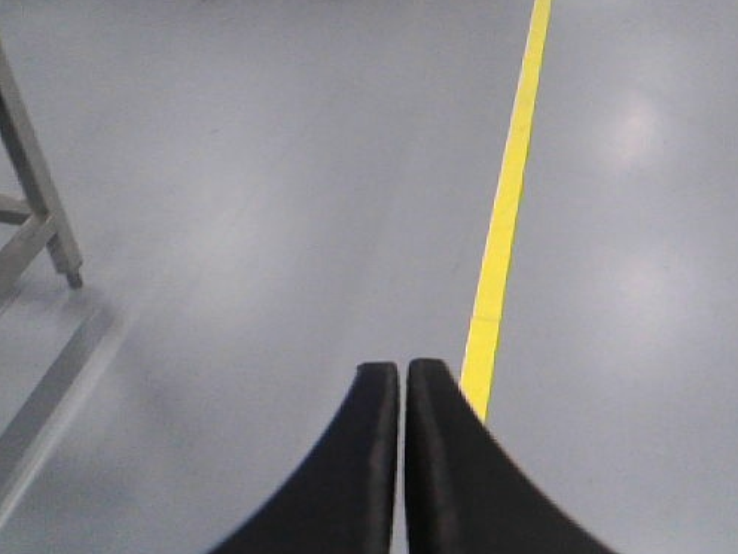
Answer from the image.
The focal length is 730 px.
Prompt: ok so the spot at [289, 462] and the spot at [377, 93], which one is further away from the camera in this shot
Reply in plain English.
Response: My answer is the spot at [377, 93].

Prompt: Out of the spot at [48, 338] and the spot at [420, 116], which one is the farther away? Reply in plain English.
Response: The spot at [420, 116] is further away.

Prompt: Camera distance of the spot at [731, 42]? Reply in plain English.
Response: Roughly 7.4 feet from the viewpoint.

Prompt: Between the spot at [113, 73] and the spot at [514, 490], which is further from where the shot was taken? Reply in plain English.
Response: The spot at [113, 73] is further.

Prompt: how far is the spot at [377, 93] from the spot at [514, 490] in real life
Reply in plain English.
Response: About 6.6 feet.

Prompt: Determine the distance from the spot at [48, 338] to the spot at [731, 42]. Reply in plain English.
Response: About 6.9 feet apart.

